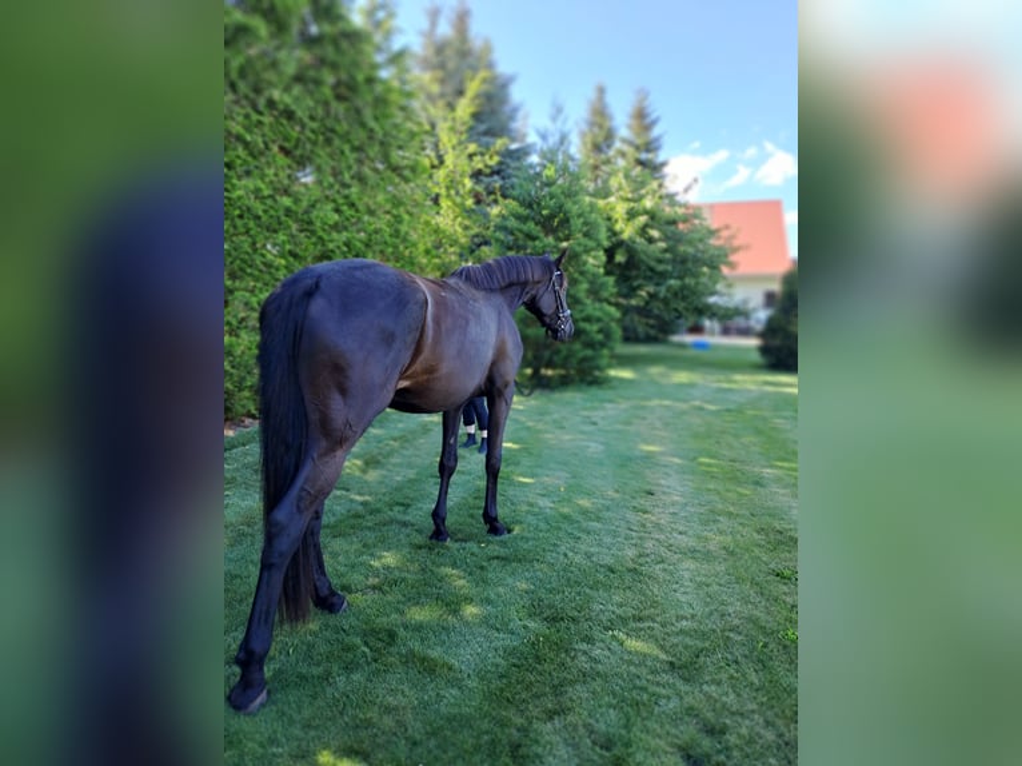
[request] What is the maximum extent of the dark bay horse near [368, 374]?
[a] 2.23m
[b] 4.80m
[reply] [a]
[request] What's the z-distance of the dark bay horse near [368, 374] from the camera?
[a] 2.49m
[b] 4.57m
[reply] [a]
